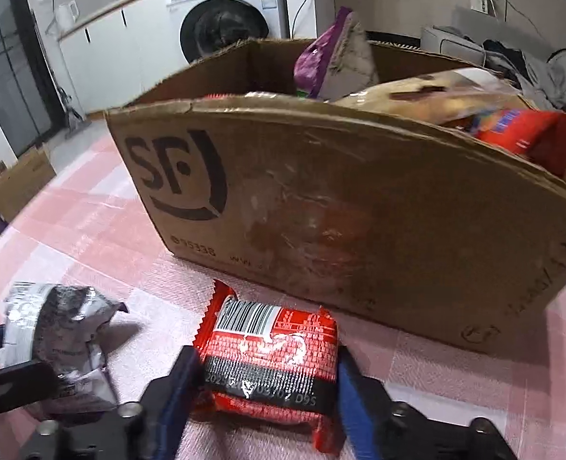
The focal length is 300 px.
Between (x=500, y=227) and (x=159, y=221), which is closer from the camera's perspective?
(x=500, y=227)

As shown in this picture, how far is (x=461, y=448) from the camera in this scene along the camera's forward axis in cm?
5.4

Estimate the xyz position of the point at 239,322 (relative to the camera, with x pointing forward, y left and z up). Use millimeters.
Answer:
(112, 17, -36)

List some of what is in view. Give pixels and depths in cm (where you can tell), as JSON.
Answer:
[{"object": "purple bag", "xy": [328, 59], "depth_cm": 13.6}, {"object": "red packet", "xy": [268, 362], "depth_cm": 9.8}, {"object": "box", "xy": [347, 208], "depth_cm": 9.6}, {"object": "red-orange packet", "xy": [524, 133]}]

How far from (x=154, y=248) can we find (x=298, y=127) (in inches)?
5.70

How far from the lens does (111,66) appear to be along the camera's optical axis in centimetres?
172.6

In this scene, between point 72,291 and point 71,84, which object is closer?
point 72,291

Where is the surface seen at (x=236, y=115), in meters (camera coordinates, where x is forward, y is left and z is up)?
(0.087, 0.014, 0.036)

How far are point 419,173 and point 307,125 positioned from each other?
34mm

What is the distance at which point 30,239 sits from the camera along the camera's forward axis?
0.221m

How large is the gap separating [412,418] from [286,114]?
94mm

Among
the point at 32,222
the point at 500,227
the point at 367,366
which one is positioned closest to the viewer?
the point at 500,227

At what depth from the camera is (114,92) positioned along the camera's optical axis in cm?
190.2

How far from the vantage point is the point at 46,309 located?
9.6 centimetres

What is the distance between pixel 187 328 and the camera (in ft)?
0.461

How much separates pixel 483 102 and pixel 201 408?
6.24 inches

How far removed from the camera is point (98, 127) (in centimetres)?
201.4

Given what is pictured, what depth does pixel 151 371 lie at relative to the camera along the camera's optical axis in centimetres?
12.3
